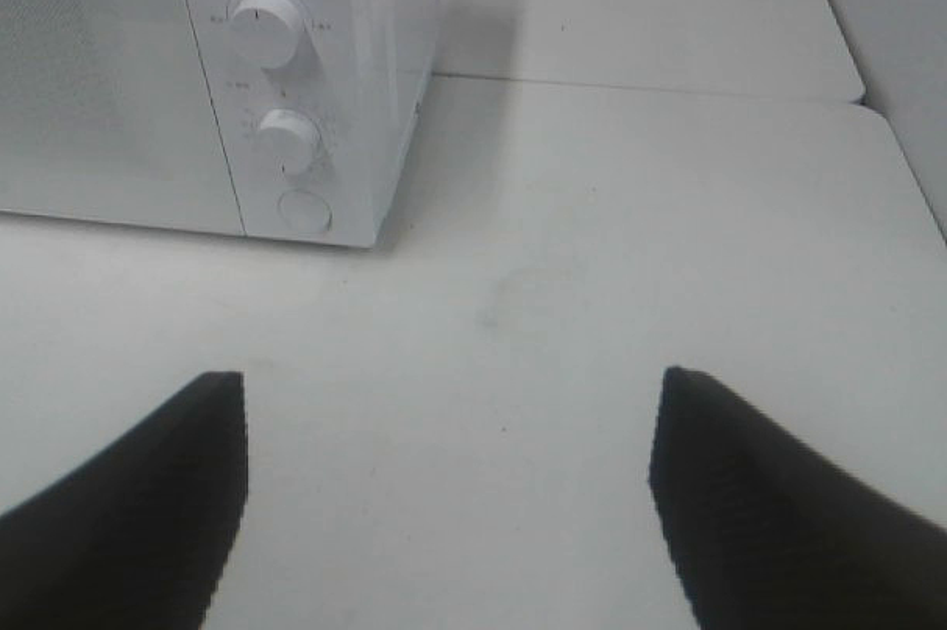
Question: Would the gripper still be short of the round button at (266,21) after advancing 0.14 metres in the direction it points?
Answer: yes

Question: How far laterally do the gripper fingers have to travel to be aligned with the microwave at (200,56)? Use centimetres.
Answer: 13.2 centimetres left

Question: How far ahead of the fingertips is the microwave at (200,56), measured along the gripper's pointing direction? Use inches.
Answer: 13.7 inches

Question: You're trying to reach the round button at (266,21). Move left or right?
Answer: left

